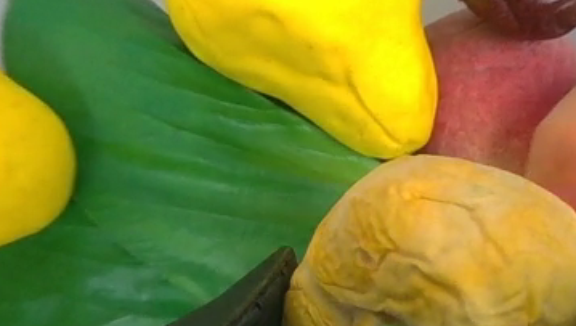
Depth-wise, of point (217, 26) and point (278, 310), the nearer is point (278, 310).
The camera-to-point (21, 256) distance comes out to 8.0 in.
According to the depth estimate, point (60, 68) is 8.1 in from the camera.
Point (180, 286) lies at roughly 7.7 in from the camera.
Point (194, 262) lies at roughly 7.7 in from the camera.
